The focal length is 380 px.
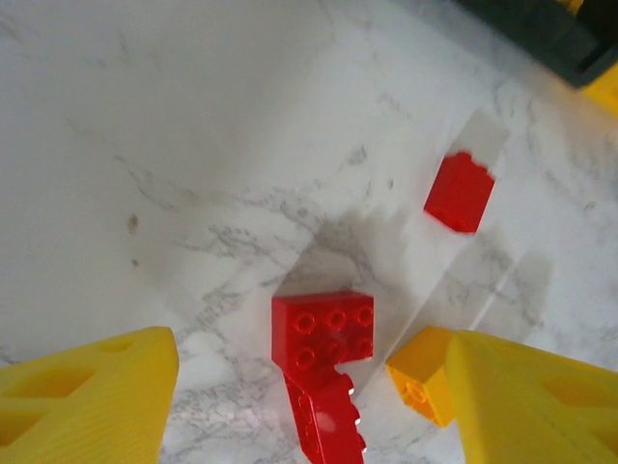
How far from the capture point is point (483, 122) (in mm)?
245

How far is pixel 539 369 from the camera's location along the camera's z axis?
0.231 feet

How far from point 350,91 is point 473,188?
0.09 metres

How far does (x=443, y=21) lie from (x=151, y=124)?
0.18 m

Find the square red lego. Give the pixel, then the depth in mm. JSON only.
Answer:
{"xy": [322, 328], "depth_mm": 174}

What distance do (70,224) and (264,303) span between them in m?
0.09

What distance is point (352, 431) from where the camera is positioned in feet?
0.56

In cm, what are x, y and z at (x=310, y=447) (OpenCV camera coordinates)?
(0.1, 10.6, 18.5)

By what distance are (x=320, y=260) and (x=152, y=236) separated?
0.08 m

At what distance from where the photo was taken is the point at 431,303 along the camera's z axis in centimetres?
23.2

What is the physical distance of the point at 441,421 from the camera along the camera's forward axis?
19.7cm

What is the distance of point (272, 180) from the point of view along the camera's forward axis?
0.18 metres

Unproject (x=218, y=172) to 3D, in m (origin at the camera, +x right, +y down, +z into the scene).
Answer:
(-0.040, -0.026, 0.172)

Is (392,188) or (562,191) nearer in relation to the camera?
(392,188)

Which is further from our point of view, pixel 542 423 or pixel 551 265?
pixel 551 265

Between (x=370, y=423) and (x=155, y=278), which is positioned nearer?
(x=155, y=278)

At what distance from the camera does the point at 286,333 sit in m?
0.17

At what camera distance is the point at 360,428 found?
0.21 m
